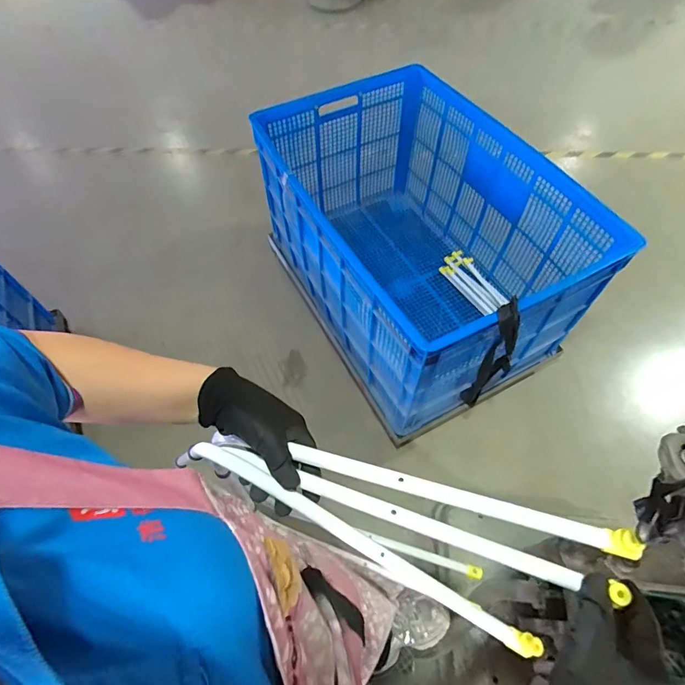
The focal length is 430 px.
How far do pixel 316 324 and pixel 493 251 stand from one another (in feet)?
2.465

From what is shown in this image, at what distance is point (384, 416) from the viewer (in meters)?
1.399

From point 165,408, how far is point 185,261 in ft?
6.229

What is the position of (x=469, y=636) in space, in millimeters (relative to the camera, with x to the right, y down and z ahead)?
(328, 761, 1110)

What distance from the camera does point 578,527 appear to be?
1.275 ft

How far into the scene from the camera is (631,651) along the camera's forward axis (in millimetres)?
326

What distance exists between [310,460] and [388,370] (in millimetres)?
809

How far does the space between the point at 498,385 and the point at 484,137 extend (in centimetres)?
87.5

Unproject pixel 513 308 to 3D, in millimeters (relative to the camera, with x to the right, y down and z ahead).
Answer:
(390, -79, 977)

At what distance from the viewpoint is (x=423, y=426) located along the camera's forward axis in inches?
56.28

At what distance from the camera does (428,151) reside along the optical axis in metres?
1.768

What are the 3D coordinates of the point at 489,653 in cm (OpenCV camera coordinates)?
(37.3, 79.2, 109.3)

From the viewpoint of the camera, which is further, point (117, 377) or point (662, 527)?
point (117, 377)

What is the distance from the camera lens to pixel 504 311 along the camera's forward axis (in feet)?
3.183

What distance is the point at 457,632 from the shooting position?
1.113 m

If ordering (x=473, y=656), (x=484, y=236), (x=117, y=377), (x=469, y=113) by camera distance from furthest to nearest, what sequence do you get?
(x=484, y=236) > (x=469, y=113) > (x=473, y=656) > (x=117, y=377)

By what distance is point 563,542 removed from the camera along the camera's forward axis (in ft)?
1.507

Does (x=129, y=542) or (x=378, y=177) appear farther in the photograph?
(x=378, y=177)

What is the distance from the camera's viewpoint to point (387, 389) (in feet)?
4.237

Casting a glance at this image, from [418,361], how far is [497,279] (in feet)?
2.855

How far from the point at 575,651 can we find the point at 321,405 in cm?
142.1

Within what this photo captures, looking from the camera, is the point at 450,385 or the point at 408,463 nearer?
the point at 450,385

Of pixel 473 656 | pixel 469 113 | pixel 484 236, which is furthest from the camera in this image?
pixel 484 236
